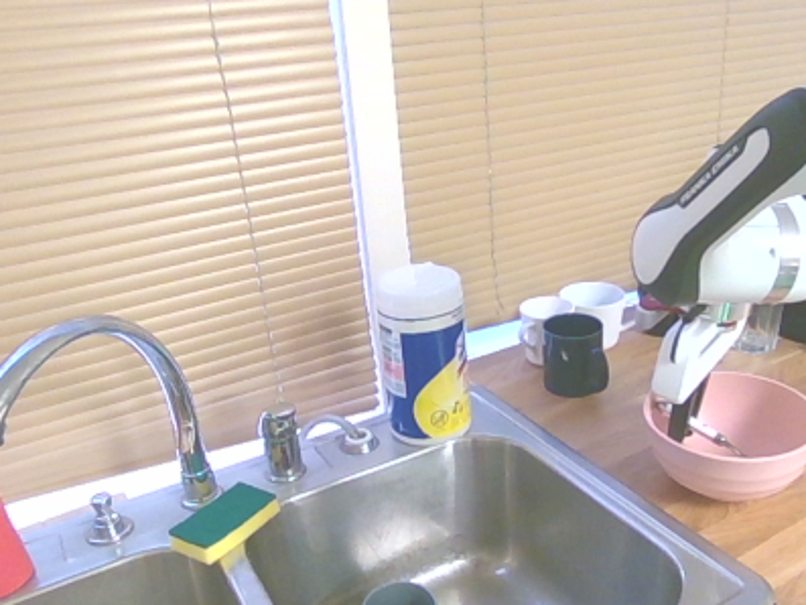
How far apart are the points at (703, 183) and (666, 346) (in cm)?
21.7
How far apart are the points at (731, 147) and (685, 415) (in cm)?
38.5
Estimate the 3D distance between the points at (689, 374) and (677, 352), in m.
0.03
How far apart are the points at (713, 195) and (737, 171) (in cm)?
3.3
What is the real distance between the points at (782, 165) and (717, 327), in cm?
31.0
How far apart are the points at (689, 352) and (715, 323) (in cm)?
6.5
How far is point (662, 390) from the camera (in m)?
0.83
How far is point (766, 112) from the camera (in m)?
0.58
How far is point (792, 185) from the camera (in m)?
0.58
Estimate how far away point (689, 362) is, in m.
0.81
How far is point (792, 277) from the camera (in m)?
0.71
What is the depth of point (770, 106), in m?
0.58
